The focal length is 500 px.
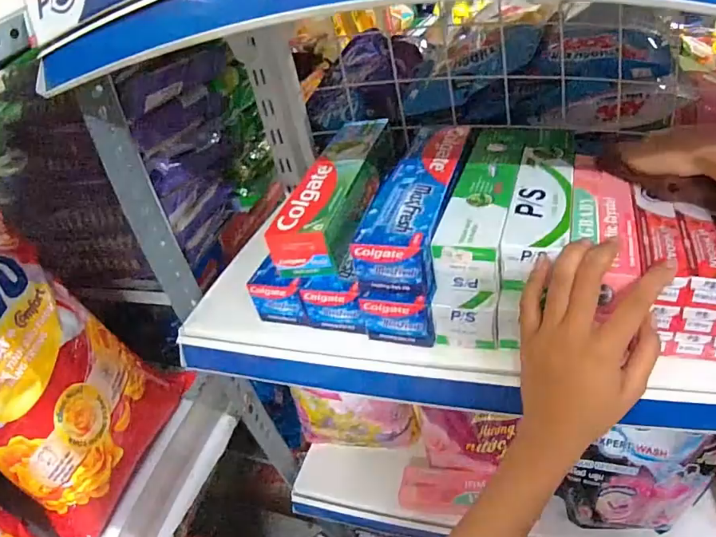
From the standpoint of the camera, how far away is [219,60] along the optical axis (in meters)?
0.52

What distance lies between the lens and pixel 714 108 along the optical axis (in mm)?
404

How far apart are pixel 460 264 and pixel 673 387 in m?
0.18

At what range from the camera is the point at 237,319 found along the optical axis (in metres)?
0.45

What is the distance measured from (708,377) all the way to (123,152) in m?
0.50

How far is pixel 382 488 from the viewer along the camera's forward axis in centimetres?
64.5

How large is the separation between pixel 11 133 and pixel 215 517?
63.2 centimetres

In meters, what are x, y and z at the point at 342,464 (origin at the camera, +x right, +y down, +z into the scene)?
(-0.026, 0.269, 0.645)

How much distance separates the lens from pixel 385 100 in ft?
1.99

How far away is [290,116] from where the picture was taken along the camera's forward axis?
1.904 ft

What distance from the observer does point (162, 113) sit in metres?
0.47

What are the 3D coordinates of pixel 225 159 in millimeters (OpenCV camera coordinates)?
(-170, -139, 603)

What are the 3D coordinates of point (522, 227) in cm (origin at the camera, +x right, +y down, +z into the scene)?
(11.4, -3.0, 33.3)

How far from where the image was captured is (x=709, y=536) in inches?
16.89

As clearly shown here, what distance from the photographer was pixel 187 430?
0.53 m
